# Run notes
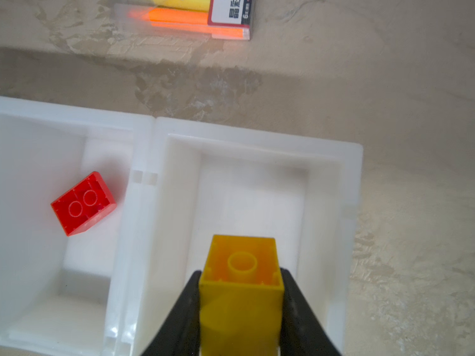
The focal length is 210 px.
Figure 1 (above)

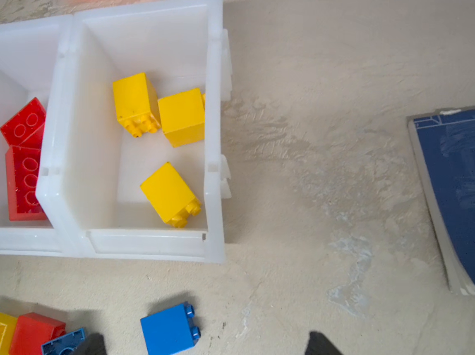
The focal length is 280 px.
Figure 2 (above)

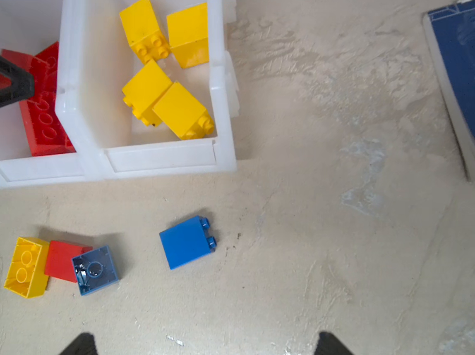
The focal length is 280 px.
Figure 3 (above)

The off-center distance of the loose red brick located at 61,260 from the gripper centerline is 134 millimetres to the left.
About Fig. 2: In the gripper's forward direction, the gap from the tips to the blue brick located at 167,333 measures 91 millimetres.
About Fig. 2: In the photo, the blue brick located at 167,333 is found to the left of the gripper.
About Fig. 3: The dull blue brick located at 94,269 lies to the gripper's left.
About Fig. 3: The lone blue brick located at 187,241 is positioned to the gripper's left.
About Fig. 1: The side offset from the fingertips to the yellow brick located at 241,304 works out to 1 millimetre to the right.
